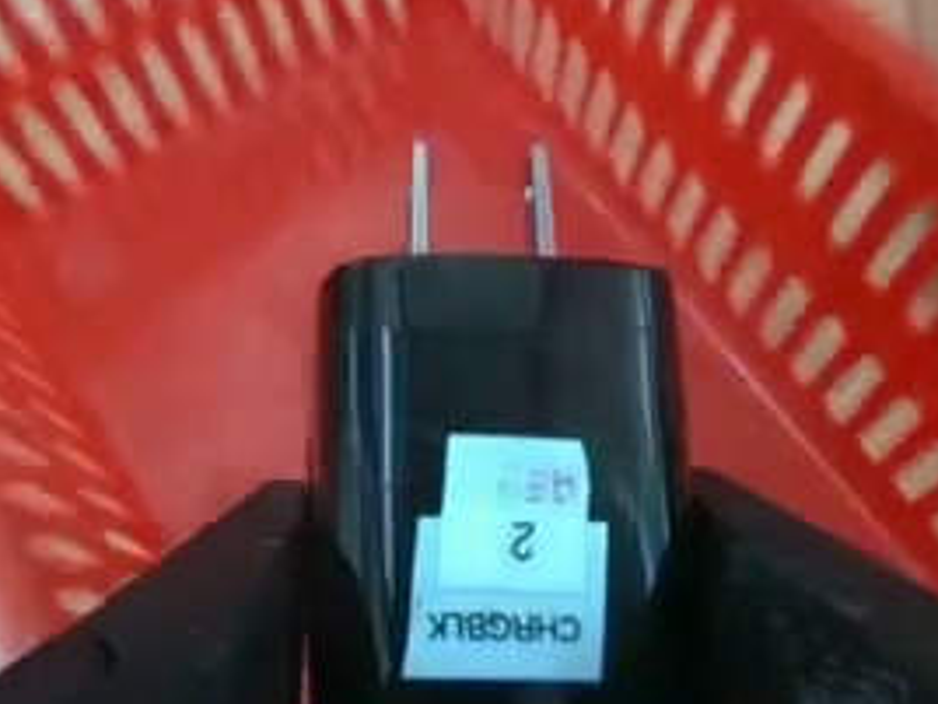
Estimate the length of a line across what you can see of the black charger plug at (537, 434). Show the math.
Real size: about 3.0 cm
Edges: (317, 437), (681, 433)
Size in pixels = sqrt((681 - 317)^2 + (437 - 433)^2) = 364 px
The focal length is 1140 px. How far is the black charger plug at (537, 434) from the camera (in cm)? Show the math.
Distance = focal length * real size / size in pixels = 1140 * 3.0 / 364 = 9.4 cm
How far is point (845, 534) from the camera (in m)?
0.154
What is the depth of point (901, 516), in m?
0.150
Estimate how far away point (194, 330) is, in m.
0.184
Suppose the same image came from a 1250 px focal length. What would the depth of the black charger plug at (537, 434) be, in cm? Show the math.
Distance = focal length * real size / size in pixels = 1250 * 3.0 / 364 = 10.3 cm
